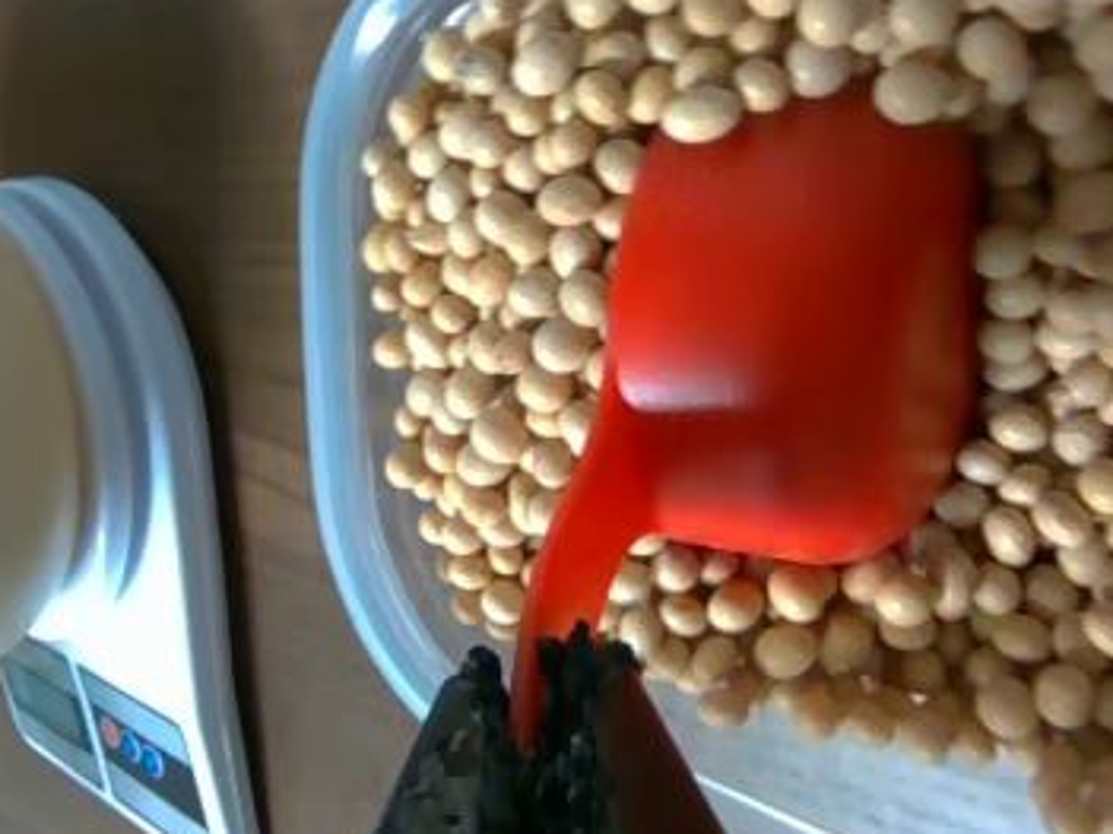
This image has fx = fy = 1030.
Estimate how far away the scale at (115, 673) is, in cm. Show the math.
True span: about 22.0 cm
Edge pixels: (55, 181), (139, 825)
Span in the image = sqrt((139 - 55)^2 + (825 - 181)^2) = 649 px
Depth = focal length * true span / span in the image = 1030 * 22.0 / 649 = 34.9 cm
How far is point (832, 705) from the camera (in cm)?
12.7
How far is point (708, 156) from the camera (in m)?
0.115
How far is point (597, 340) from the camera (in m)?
0.138
